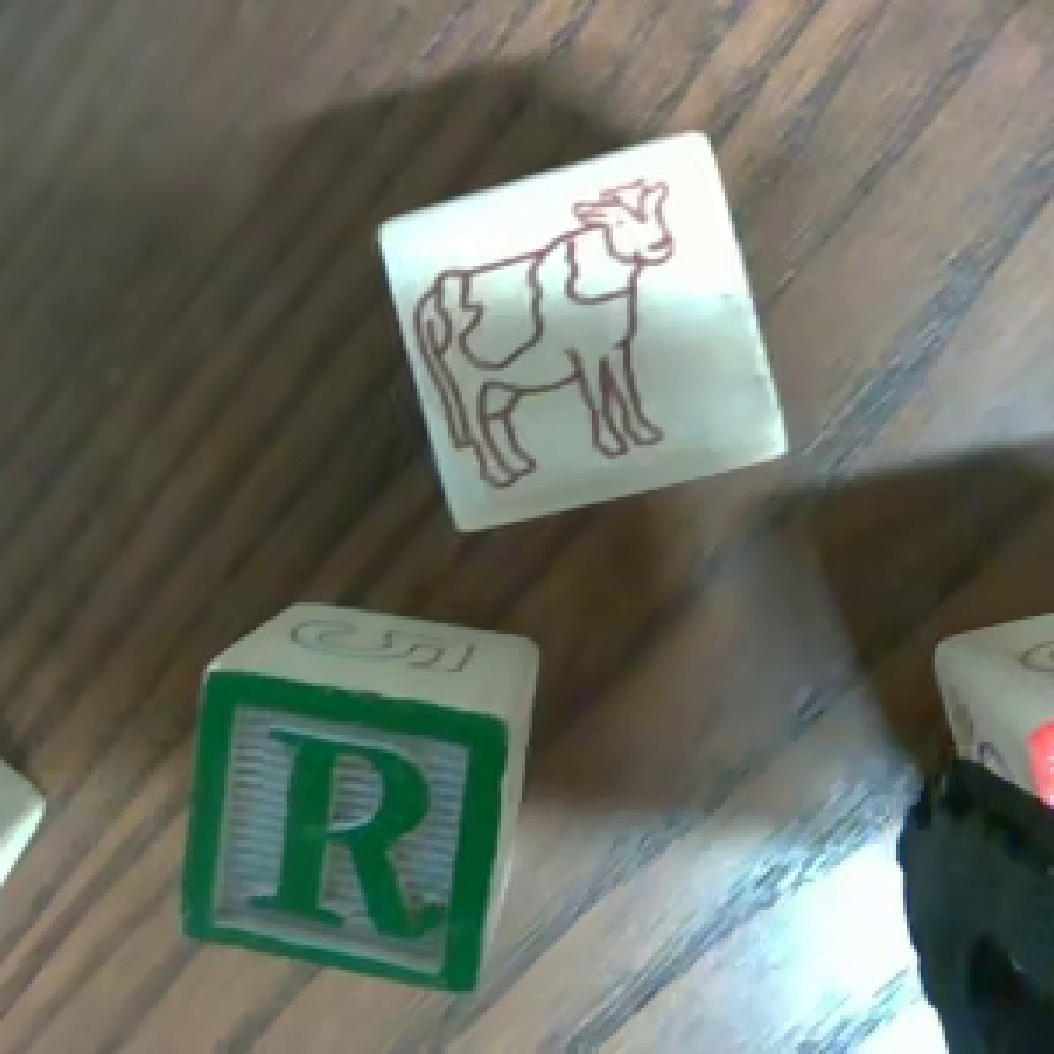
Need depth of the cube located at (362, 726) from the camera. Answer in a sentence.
The z-distance from the camera to the cube located at (362, 726) is 10.5 cm.
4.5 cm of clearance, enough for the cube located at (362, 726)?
Yes.
